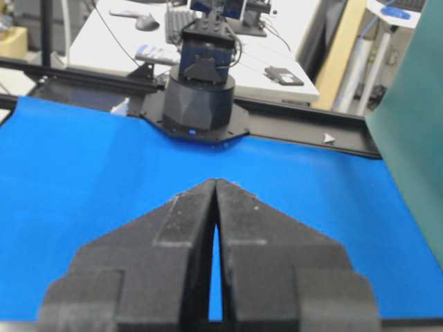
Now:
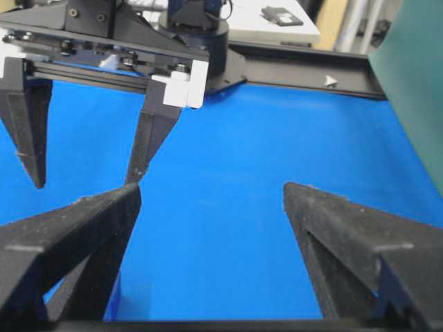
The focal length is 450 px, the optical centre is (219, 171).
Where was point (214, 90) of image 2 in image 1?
[218, 140]
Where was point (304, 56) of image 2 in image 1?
[304, 114]
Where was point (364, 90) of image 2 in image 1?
[360, 149]
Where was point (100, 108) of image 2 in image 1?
[109, 151]
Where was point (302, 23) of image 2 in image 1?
[302, 84]
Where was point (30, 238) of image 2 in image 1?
on the gripper
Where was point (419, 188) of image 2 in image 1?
[410, 244]
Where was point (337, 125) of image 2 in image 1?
[333, 180]
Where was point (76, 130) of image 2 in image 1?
[85, 169]
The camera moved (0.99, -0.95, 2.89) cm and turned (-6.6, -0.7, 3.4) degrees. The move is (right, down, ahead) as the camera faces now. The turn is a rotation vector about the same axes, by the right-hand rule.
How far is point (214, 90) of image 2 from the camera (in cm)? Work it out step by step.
Same point in image 1: (218, 140)
Lens distortion: small
Corrected for the turn = (218, 140) rotated by (6.6, 0.7, -3.4) degrees = (220, 87)
Shift in x = 220 - 214 = 6 px, too small to triangulate
Depth ≈ 73.1 cm
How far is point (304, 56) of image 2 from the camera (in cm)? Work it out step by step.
Same point in image 1: (304, 114)
Lens distortion: small
Corrected for the turn = (304, 114) rotated by (6.6, 0.7, -3.4) degrees = (306, 55)
Shift in x = 306 - 304 = 2 px, too small to triangulate
Depth ≈ 88.7 cm
